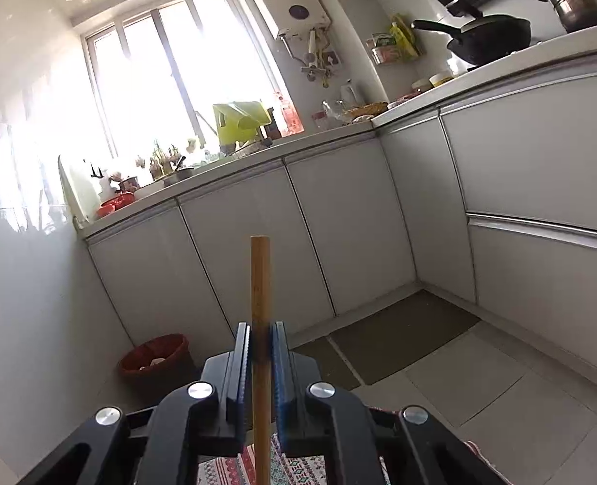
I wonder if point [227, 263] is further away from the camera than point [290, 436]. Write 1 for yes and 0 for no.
1
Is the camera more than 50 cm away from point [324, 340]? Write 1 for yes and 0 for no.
1
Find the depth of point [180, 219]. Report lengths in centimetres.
98.5 cm.
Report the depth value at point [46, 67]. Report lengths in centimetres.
80.6 cm.
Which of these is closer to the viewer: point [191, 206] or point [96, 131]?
Point [191, 206].
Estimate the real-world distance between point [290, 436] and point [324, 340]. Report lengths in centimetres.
116.0 cm.
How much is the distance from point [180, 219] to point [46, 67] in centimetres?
102.6 cm.
